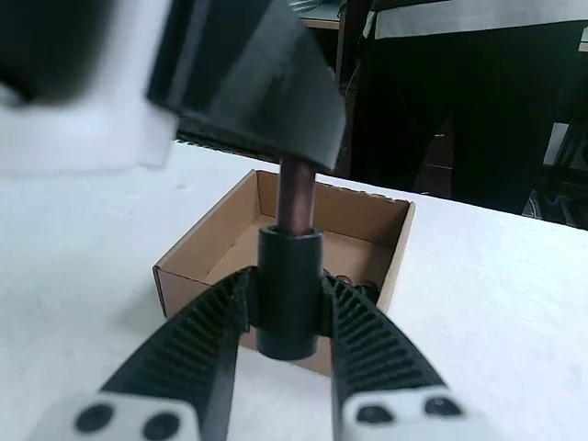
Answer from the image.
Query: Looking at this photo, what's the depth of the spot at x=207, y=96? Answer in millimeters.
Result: Depth: 63 millimeters.
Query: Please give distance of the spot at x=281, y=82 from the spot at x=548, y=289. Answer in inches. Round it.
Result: Somewhere around 13 inches.
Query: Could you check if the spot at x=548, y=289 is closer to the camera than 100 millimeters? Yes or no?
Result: No.
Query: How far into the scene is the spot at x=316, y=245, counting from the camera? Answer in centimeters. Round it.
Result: Around 13 centimeters.
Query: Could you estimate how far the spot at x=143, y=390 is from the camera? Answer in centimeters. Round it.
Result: 8 centimeters or so.
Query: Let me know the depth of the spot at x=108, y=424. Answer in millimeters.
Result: Around 70 millimeters.
